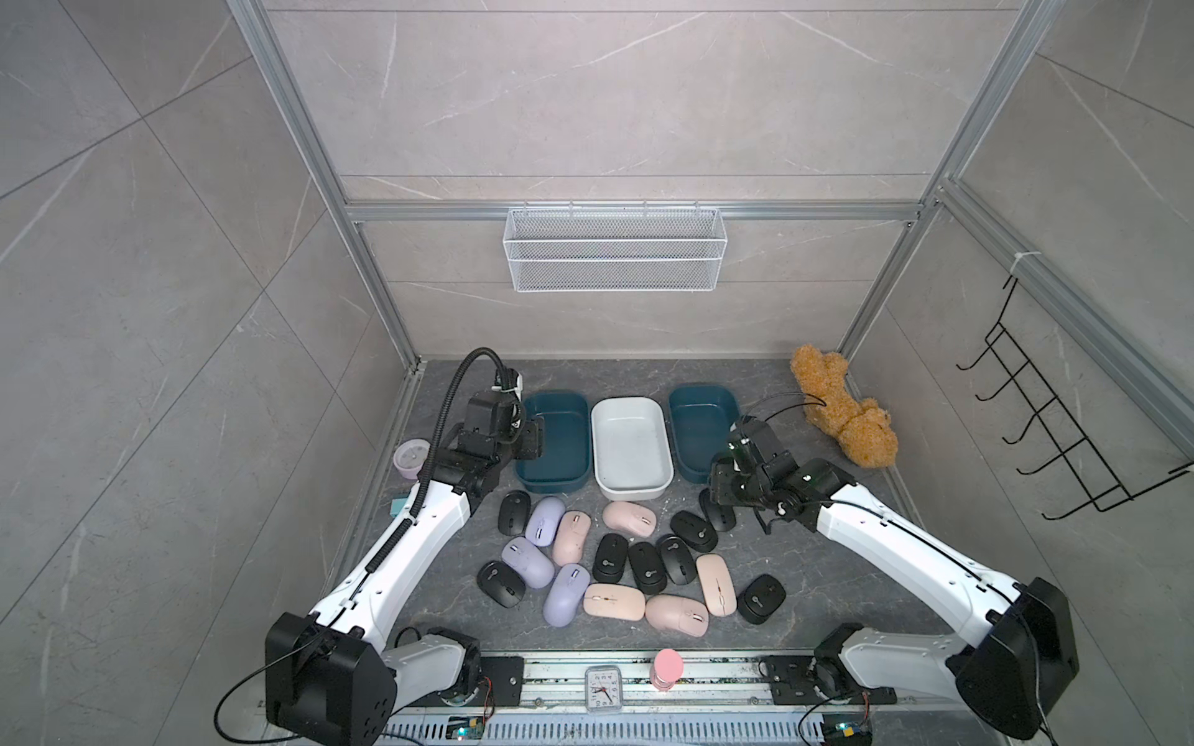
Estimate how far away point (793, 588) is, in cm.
85.5
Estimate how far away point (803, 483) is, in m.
0.57
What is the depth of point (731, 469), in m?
0.73
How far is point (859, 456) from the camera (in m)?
0.96
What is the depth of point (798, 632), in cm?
80.1
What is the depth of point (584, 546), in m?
0.90
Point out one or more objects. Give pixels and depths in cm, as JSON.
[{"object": "black mouse", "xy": [514, 511], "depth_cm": 92.2}, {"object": "black mouse", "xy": [760, 595], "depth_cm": 81.7}, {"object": "black mouse", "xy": [693, 533], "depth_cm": 89.9}, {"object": "black mouse", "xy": [611, 551], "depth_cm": 87.1}, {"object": "black mouse", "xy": [506, 587], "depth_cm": 82.9}]
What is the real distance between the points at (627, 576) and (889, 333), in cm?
84.4
